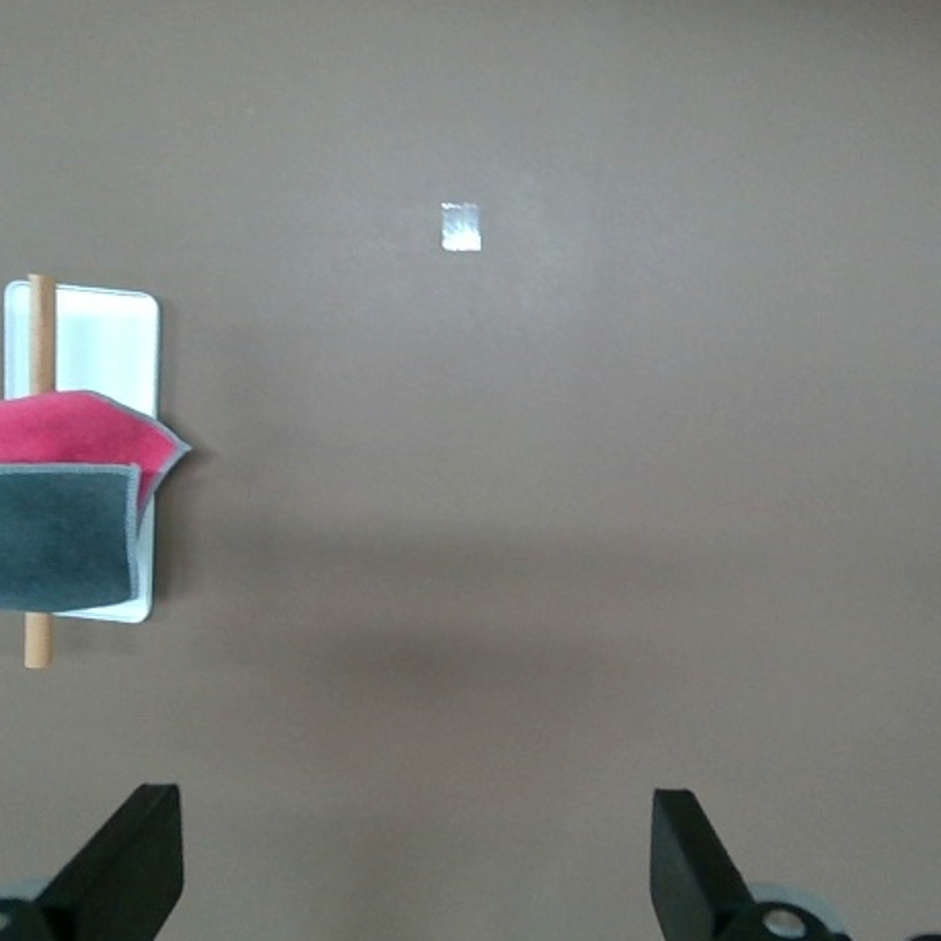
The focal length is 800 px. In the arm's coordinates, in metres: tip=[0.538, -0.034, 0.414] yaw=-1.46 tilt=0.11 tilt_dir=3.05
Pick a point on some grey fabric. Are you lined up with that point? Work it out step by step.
Grey fabric: pixel (38, 539)
Where the gripper would land: (469, 473)
Offset right in the image ≈ -0.253 m
Offset up in the image ≈ -0.016 m
Image right, in the arm's axes = (cos(yaw), sin(yaw)) = (cos(-1.46), sin(-1.46)) = (0.111, -0.994)
Image up, in the arm's axes = (-sin(yaw), cos(yaw)) = (0.994, 0.111)
Move = offset right * image right + offset up * image up = -0.253 * (0.111, -0.994) + (-0.016) * (0.994, 0.111) = (-0.044, 0.250) m
Goal = tip + move = (0.538, -0.034) + (-0.044, 0.250) = (0.494, 0.216) m
Distance to move = sqrt((-0.044)^2 + 0.250^2) = 0.254 m
Lined up (within 0.02 m)? 0.254 >= 0.02, so no
